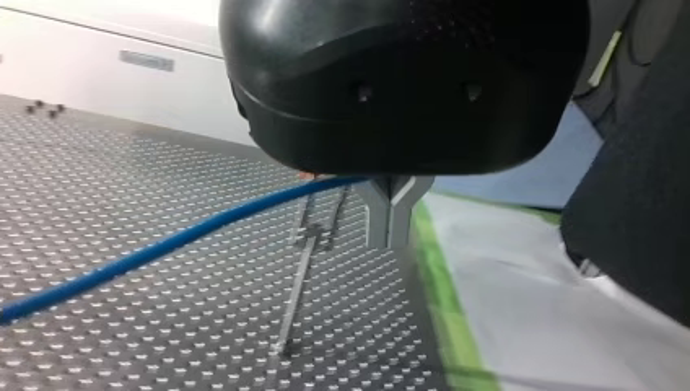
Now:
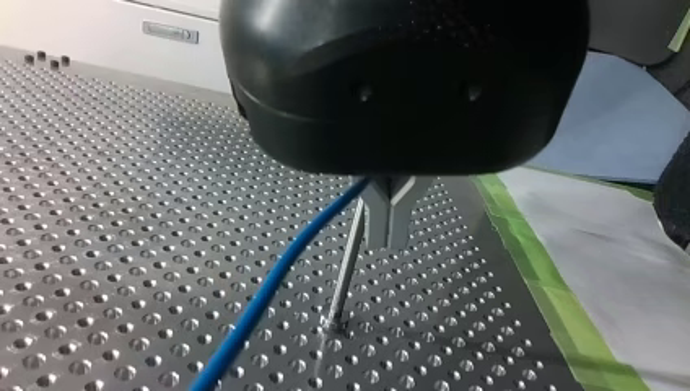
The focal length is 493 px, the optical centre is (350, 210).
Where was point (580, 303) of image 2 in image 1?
[469, 324]
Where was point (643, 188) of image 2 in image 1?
[554, 211]
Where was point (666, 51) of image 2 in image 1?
[587, 84]
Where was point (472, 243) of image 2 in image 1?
[397, 275]
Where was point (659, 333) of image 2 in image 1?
[526, 345]
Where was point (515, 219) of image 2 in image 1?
[434, 251]
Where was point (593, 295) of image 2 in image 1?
[482, 316]
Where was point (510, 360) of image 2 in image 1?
[406, 371]
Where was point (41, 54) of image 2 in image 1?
[39, 103]
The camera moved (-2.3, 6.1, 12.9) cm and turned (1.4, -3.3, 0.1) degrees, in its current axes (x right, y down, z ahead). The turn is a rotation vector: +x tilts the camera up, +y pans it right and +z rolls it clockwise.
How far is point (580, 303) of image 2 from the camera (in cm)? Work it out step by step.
Match in image 1: (469, 324)
Lens distortion: small
Corrected for the turn = (469, 324) rotated by (-1.4, 3.3, -0.1) degrees = (501, 338)
Parallax in x = 501 − 580 = -79 px
Pixels from centre = 501 − 350 = 151 px
Depth = (focal length × move right − pixels from centre × move ahead) ÷ parallax = (493 × (-2.3) − 151 × 12.9) ÷ (-79) = (-1133.9 − 1947.9) ÷ (-79) = -3081.8 ÷ (-79) = 39.0 cm
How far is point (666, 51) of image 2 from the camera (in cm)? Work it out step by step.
Match in image 1: (587, 84)
Lens distortion: small
Corrected for the turn = (587, 84) rotated by (-1.4, 3.3, -0.1) degrees = (621, 93)
Parallax in x = 621 − 666 = -45 px
Pixels from centre = 621 − 350 = 271 px
Depth = (focal length × move right − pixels from centre × move ahead) ÷ parallax = (493 × (-2.3) − 271 × 12.9) ÷ (-45) = (-1133.9 − 3495.9) ÷ (-45) = -4629.8 ÷ (-45) = 102.9 cm
